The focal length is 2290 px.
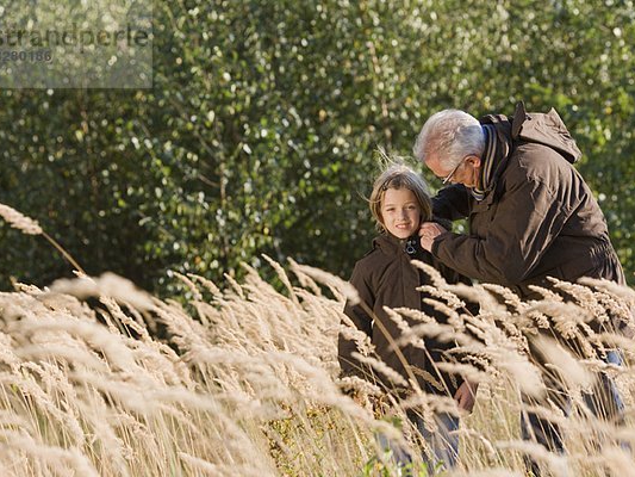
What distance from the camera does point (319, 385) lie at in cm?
573

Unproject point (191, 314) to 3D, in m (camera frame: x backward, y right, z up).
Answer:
(-18.72, -1.03, -0.62)

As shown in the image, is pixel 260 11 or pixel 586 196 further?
pixel 260 11

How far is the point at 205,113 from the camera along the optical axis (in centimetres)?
1883

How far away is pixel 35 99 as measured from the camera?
2275 cm

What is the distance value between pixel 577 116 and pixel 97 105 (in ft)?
20.3

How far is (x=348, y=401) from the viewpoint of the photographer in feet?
17.7

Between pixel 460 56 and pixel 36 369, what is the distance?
13494 millimetres

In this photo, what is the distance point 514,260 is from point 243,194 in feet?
38.4

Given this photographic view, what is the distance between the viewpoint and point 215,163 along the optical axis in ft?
65.9

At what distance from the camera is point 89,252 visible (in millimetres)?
23325

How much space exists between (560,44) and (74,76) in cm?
498

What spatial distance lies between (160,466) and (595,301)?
171 centimetres

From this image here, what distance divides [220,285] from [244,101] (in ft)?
5.49

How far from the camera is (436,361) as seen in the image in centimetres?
801

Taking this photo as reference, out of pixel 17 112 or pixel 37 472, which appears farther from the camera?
pixel 17 112

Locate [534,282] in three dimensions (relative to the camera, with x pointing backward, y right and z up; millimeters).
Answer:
(-7812, 739, -148)

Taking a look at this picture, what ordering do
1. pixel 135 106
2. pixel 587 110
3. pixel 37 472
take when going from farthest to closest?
pixel 135 106
pixel 587 110
pixel 37 472

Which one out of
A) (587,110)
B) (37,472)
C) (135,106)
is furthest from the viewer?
(135,106)

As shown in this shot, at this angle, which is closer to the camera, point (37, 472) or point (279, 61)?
point (37, 472)

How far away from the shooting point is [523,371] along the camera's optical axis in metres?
5.39

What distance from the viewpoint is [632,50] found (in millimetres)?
19252

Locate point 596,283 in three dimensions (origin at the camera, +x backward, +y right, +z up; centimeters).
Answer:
(-662, 80, -13)
